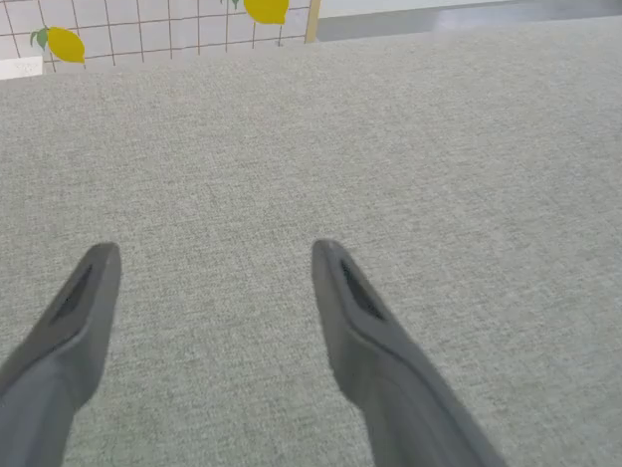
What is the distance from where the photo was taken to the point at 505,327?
7.34 inches

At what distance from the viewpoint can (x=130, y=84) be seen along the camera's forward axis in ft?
0.927

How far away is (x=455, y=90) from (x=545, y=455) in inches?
8.46

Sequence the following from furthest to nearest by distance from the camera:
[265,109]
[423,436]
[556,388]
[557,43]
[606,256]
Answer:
[557,43] → [265,109] → [606,256] → [556,388] → [423,436]

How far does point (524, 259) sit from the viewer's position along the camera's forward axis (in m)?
0.211

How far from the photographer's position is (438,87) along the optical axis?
313 mm

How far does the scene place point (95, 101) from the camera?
262 millimetres

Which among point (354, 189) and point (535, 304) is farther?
point (354, 189)

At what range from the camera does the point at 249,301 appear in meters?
0.174

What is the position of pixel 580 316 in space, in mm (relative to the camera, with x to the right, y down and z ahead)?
(94, 29, 196)

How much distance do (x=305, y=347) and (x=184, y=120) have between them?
0.479 feet

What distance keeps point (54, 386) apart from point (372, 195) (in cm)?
17.5

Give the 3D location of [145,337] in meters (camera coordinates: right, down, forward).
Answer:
(-0.055, 0.035, 0.156)

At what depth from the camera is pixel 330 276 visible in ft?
0.334

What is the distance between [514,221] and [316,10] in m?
0.737

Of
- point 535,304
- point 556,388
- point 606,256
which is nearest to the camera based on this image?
point 556,388

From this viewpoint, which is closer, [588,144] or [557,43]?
[588,144]

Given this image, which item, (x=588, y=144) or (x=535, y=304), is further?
(x=588, y=144)

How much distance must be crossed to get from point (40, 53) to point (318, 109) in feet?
2.094

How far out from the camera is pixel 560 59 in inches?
14.42

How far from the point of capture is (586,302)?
20.2cm

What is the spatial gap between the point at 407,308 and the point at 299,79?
0.176 metres

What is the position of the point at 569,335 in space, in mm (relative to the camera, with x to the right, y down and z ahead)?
(87, 35, 189)
